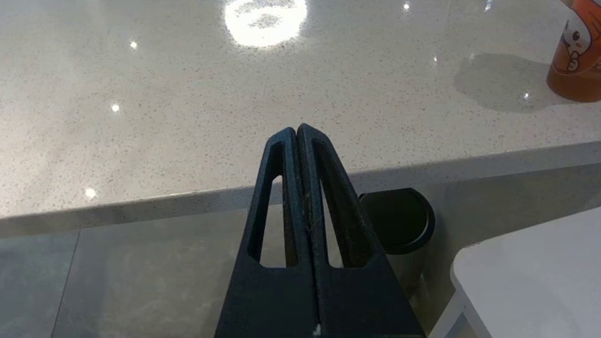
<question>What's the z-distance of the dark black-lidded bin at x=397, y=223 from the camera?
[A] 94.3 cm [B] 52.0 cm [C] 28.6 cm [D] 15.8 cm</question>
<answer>[A]</answer>
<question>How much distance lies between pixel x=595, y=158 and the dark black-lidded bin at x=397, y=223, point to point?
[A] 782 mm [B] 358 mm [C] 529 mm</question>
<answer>[C]</answer>
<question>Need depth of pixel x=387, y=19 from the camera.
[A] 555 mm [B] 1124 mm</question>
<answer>[A]</answer>
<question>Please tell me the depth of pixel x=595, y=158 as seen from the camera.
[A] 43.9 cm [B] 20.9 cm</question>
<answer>[A]</answer>
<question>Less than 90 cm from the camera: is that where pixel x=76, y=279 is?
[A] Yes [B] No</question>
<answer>[B]</answer>
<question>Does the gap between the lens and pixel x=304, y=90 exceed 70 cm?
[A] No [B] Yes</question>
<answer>[A]</answer>
